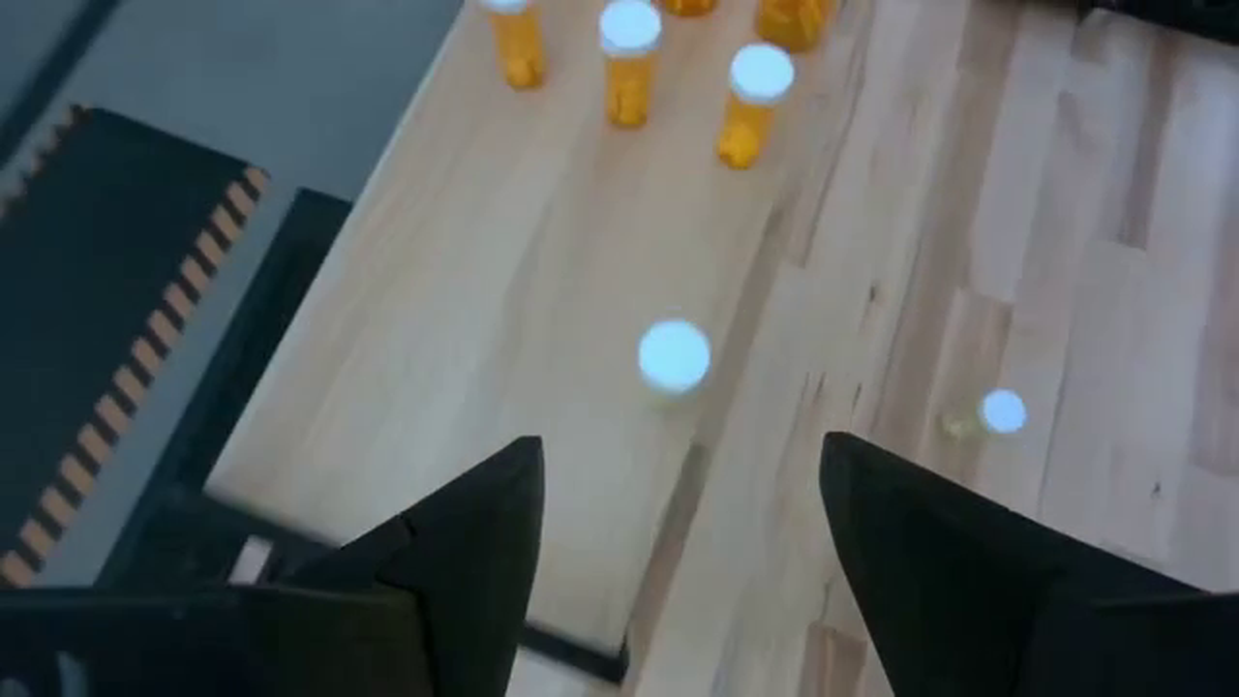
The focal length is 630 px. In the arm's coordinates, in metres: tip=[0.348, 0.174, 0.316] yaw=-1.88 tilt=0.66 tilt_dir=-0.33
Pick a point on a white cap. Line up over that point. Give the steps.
White cap: at (763, 70)
Where the gripper would land: (644, 518)
Offset right in the picture: about 0.050 m
Offset up in the picture: about 0.181 m
Picture right, in the arm's axes = (cos(yaw), sin(yaw)) = (cos(-1.88), sin(-1.88)) = (-0.304, -0.953)
Picture up, in the arm's axes = (-sin(yaw), cos(yaw)) = (0.953, -0.304)
Move = offset right * picture right + offset up * picture up = 0.050 * (-0.304, -0.953) + 0.181 * (0.953, -0.304) = (0.157, -0.103) m
Goal = tip + move = (0.348, 0.174) + (0.157, -0.103) = (0.505, 0.071) m
Distance to move = sqrt(0.157^2 + (-0.103)^2) = 0.188 m
Lined up already (within 0.02 m)? 0.188 >= 0.02, so no
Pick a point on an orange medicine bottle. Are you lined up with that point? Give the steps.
Orange medicine bottle: at (517, 76)
Where the gripper would land: (644, 518)
Offset right in the picture: about -0.064 m
Offset up in the picture: about 0.221 m
Picture right, in the arm's axes = (cos(yaw), sin(yaw)) = (cos(-1.88), sin(-1.88)) = (-0.304, -0.953)
Picture up, in the arm's axes = (-sin(yaw), cos(yaw)) = (0.953, -0.304)
Move = offset right * picture right + offset up * picture up = -0.064 * (-0.304, -0.953) + 0.221 * (0.953, -0.304) = (0.230, -0.006) m
Goal = tip + move = (0.348, 0.174) + (0.230, -0.006) = (0.578, 0.168) m
Distance to move = sqrt(0.230^2 + (-0.006)^2) = 0.230 m
Lined up (within 0.02 m)? 0.230 >= 0.02, so no
